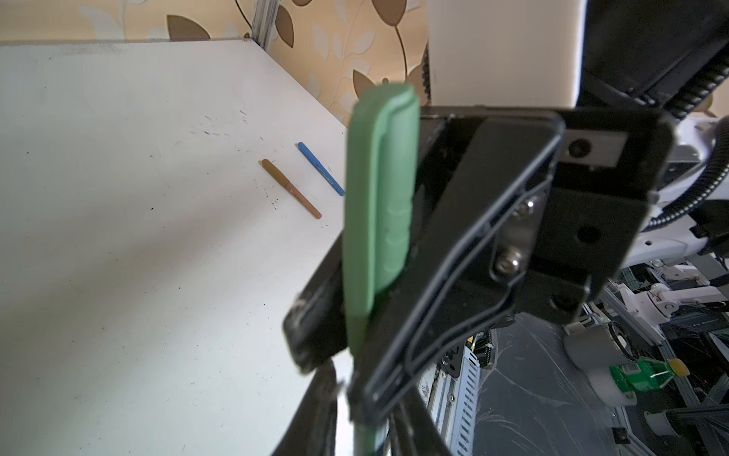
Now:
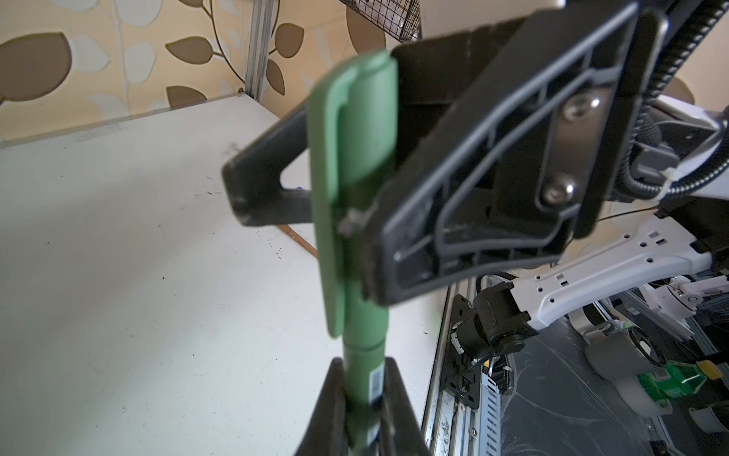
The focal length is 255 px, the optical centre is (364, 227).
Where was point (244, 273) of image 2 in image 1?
[238, 217]
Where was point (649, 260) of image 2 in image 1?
[648, 243]
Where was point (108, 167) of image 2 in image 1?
[98, 87]
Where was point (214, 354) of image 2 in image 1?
[201, 290]
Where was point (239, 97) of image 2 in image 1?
[245, 42]
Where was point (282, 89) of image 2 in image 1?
[291, 41]
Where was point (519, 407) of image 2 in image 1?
[496, 382]
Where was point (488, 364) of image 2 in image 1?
[471, 339]
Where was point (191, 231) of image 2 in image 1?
[185, 167]
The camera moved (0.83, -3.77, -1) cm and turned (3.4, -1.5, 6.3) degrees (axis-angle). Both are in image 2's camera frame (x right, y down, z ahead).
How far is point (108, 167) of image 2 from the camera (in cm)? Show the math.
In image 1: (98, 87)
Lens distortion: small, but non-square pixels can throw off triangulation
Estimated depth ≈ 40.9 cm
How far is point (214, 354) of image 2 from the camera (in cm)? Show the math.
In image 1: (201, 290)
Lens distortion: small, but non-square pixels can throw off triangulation
Estimated depth ≈ 31.5 cm
